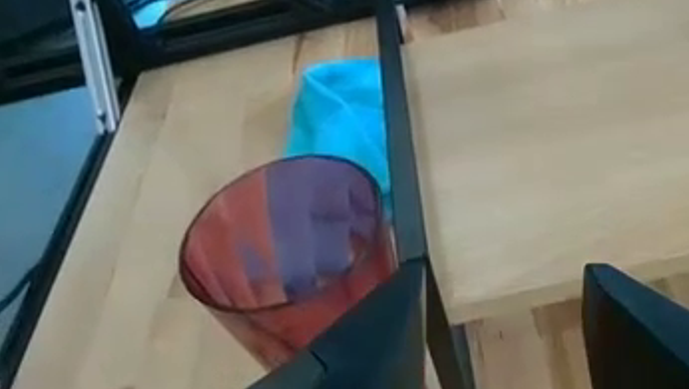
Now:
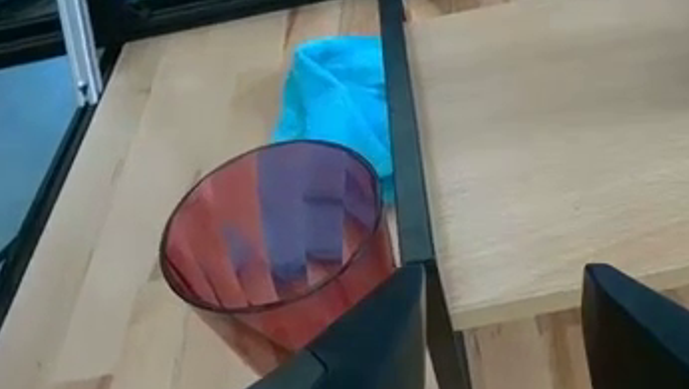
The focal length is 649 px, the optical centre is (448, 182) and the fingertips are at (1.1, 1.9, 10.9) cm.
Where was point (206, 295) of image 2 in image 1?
[221, 298]
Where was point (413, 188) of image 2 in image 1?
[408, 194]
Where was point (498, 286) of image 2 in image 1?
[492, 281]
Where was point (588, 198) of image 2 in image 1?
[578, 197]
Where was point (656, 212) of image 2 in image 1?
[643, 207]
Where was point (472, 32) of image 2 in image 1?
[468, 51]
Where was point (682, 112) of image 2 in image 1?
[668, 116]
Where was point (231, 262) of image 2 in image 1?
[244, 268]
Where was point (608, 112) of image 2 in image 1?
[597, 119]
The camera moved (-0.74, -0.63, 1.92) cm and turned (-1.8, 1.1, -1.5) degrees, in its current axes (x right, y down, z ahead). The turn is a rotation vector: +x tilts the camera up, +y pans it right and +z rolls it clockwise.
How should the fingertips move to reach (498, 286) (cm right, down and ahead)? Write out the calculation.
Same point in image 1: (492, 281)
Lens distortion: small
Corrected for the turn = (492, 281) rotated by (1.8, -1.1, 1.5) degrees = (477, 261)
Parallax in y = 261 - 286 = -25 px
Pixels from centre = 261 - 182 = 79 px
Depth = (focal length * move down - pixels from centre * move ahead) / parallax = (649 * (-0.63) - 79 * 1.92) / (-25) = (-408.87 - 151.68) / (-25) = -560.55 / (-25) = 22.4 cm
Right of the camera = (x - centre x) * depth / focal length = (498 - 448) * 22.4 / 649 = 1.7 cm
Down from the camera = (y - centre y) * depth / focal length = (286 - 182) * 22.4 / 649 = 3.6 cm
Offset = (right, down, depth) - fingertips = (1.7, 3.6, 22.4) - (1.1, 1.9, 10.9) = (0.6, 1.7, 11.5) cm
Would closing now pinch that exact spot? no
